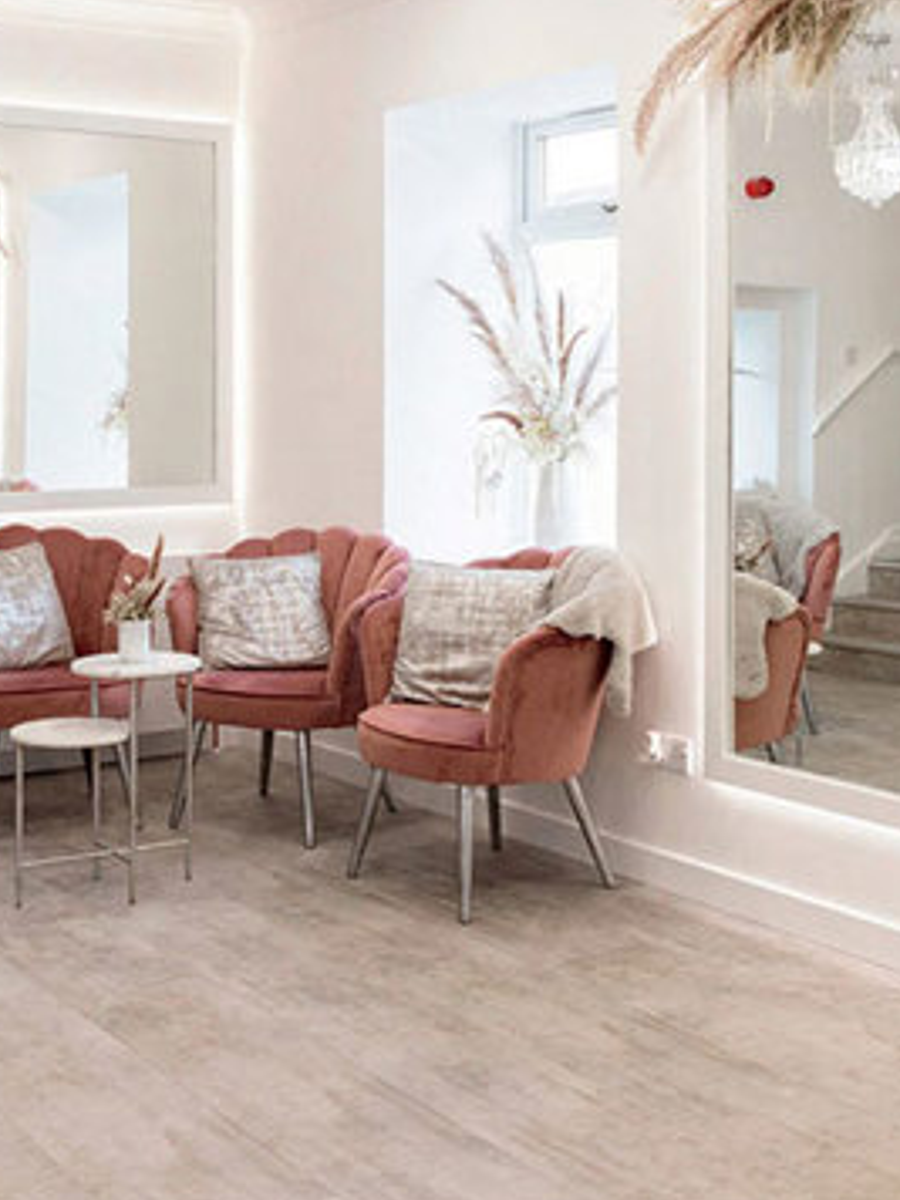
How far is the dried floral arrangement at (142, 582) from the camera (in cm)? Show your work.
Opposite edges: (158, 537), (121, 623)
Actual size: about 26.3 cm
Size in pixels = sqrt((158 - 121)^2 + (623 - 537)^2) = 94 px
Focal length: about 1720 px
Distance = focal length * actual size / size in pixels = 1720 * 26.3 / 94 = 481.2 cm
